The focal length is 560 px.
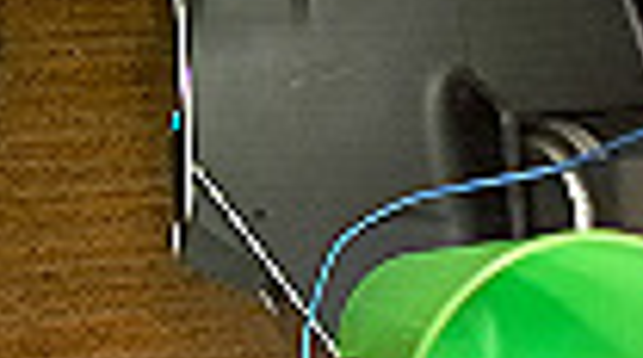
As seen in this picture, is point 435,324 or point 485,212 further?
point 485,212

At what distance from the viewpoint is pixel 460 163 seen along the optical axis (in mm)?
429

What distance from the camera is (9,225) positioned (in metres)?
0.643

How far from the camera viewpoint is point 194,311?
0.688m

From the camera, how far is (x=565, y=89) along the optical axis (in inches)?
19.88

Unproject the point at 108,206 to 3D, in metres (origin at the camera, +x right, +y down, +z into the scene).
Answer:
(-0.260, 0.034, 0.666)

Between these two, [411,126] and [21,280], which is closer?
[411,126]

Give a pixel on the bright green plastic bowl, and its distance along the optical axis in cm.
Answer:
(559,324), 17.8 cm

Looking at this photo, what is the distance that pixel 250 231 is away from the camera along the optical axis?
40.1 centimetres

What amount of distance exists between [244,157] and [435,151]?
0.145m

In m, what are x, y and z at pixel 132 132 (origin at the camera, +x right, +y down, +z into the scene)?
(-0.233, -0.057, 0.672)

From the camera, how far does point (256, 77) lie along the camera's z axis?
1.377 ft

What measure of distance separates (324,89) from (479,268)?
30.4 cm

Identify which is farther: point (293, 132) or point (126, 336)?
point (126, 336)

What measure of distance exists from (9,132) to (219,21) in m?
0.382

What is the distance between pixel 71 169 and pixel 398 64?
434mm

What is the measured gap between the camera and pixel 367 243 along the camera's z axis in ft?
1.357

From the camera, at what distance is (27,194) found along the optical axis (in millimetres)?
650
